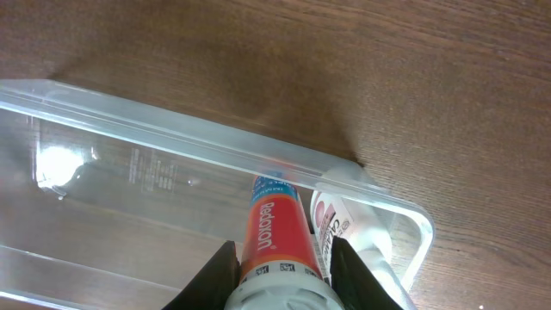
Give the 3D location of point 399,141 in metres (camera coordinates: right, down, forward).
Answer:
(0.111, -0.011, 0.243)

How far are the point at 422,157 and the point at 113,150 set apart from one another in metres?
0.28

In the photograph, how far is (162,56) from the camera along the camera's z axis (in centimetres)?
22.5

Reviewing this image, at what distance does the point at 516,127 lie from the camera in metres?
0.24

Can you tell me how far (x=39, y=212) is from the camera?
27.4 cm

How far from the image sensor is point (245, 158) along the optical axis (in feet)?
0.50

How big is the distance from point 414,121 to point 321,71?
0.09 meters

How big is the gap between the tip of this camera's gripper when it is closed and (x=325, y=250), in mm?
108

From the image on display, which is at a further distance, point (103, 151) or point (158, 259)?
point (158, 259)

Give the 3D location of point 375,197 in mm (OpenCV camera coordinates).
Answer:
(57, 24, 154)

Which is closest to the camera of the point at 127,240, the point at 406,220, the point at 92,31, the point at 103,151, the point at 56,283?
the point at 406,220

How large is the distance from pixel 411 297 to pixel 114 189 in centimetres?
32.4

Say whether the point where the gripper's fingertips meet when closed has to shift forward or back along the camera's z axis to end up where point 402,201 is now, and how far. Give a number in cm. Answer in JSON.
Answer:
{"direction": "forward", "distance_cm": 6.1}

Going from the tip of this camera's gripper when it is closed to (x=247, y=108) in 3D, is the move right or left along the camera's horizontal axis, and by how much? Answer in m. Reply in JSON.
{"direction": "left", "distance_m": 0.021}

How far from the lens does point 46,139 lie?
0.819ft

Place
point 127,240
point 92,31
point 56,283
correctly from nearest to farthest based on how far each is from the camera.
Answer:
point 56,283, point 92,31, point 127,240

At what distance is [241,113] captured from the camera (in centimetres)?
23.8

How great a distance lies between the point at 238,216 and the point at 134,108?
134 millimetres

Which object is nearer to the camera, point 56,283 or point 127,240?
point 56,283

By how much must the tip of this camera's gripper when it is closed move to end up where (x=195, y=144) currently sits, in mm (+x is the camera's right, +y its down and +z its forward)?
(-42, -40, 57)

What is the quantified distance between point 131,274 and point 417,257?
0.28m

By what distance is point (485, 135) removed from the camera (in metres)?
0.24

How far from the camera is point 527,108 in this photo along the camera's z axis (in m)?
0.23

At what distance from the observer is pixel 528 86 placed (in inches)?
8.87

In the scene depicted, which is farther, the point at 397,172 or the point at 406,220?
the point at 397,172

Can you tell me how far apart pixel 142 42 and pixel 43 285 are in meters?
0.19

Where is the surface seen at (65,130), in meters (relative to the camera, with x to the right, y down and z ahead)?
(-0.186, -0.021, 0.247)
